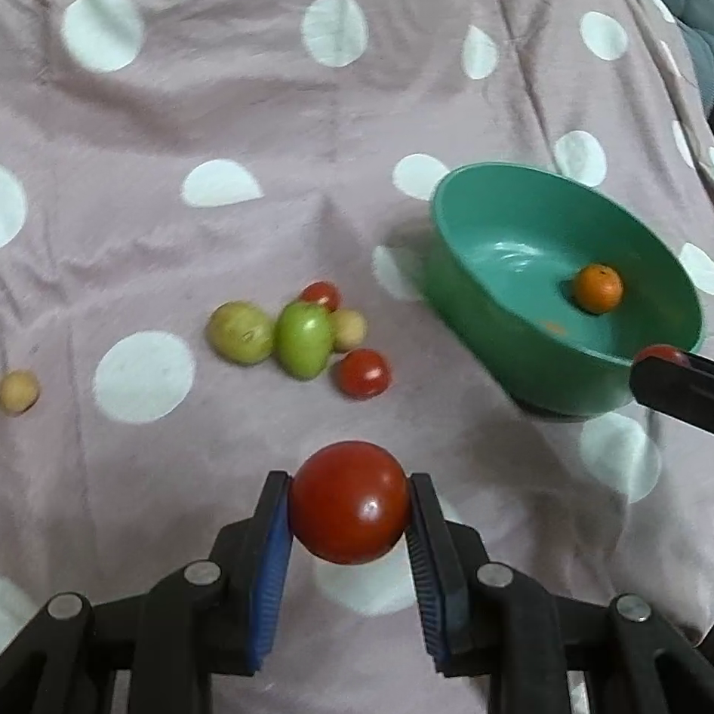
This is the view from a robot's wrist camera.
To make the round red tomato @ <351, 509> as far from the camera as the green fruit @ <305, 328>, which way would the round red tomato @ <351, 509> need to move, toward the camera or away from the camera?
=> Away from the camera.
A gripper starting at the camera moves straight at a fixed speed. Which of the round red tomato @ <351, 509> or the cherry tomato @ <363, 372> takes less time to reach?
=> The round red tomato.
If the image is split into two equal columns numbered 0 and 1 from the right, which holds the green bowl @ <518, 232>, column 1 or column 0?
=> Column 0.
After mirroring the image left-to-right, is the green bowl @ <518, 232> on the right or left side?
=> Left.
